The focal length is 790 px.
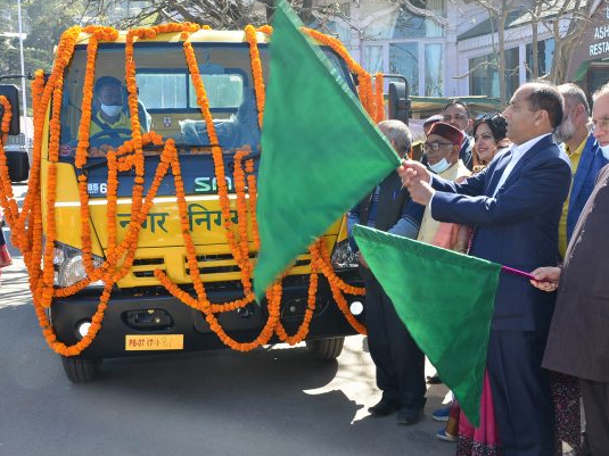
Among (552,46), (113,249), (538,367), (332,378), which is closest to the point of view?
(538,367)

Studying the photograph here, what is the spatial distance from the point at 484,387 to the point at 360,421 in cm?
110

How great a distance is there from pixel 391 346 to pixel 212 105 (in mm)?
2216

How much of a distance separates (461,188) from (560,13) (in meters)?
9.84

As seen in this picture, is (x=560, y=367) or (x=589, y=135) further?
(x=589, y=135)

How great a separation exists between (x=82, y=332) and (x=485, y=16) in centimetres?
1970

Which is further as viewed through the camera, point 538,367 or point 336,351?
point 336,351

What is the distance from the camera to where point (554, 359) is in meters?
3.40

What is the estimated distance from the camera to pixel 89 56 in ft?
17.7

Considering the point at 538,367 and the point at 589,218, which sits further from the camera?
the point at 538,367

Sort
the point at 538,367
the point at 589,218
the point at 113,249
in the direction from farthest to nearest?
1. the point at 113,249
2. the point at 538,367
3. the point at 589,218

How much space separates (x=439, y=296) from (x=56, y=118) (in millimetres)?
3064

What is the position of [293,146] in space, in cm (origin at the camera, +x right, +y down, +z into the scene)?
(-4, -31, 298)

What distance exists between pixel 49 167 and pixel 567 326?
3.41 meters

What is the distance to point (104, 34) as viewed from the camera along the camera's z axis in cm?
551

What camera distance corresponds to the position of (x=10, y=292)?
10388mm

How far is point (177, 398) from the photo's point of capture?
18.2 ft

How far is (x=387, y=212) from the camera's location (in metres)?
4.82

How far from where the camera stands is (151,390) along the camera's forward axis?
5.74m

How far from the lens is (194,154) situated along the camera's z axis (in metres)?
5.33

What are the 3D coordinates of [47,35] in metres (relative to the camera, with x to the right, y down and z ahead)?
(-19.56, -14.63, 59.77)

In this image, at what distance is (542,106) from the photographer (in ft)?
12.3

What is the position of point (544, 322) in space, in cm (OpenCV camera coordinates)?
(118, 46, 385)
